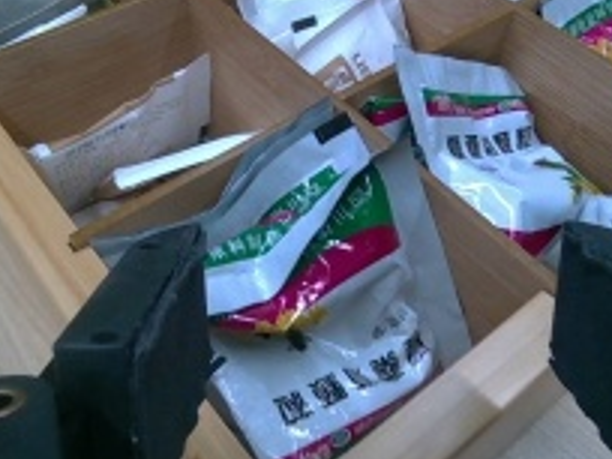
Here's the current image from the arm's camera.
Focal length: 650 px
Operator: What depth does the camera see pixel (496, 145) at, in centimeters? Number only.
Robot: 18.3
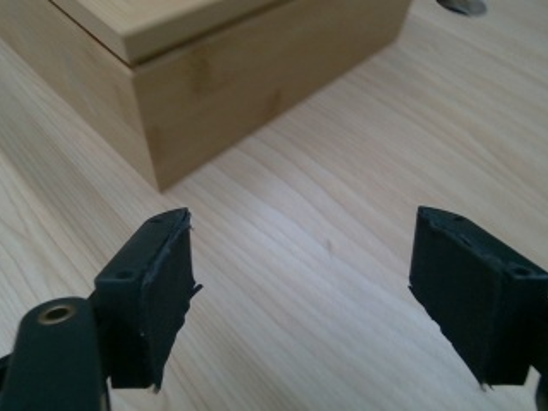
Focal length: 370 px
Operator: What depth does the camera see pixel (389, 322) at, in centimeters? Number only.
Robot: 16.8
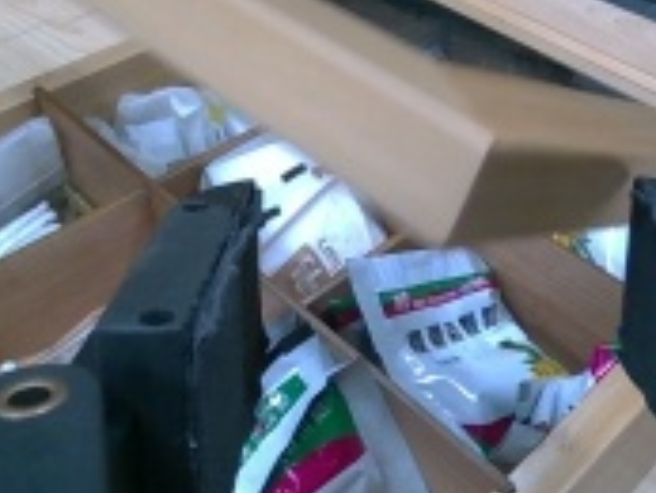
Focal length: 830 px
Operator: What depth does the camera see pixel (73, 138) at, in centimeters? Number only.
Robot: 28.2
